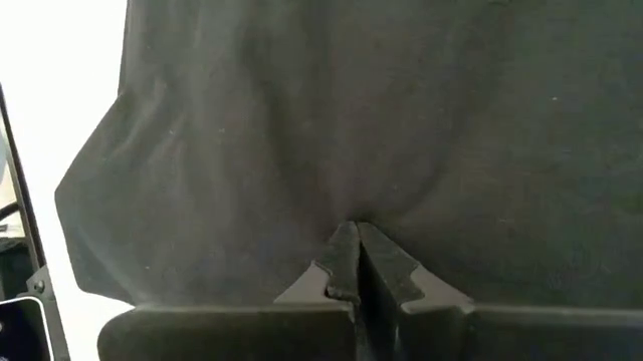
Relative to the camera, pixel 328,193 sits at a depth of 0.112 metres.
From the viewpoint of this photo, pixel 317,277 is 0.068 metres away.
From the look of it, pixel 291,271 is 0.119 metres from the camera.
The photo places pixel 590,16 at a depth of 0.082 metres.
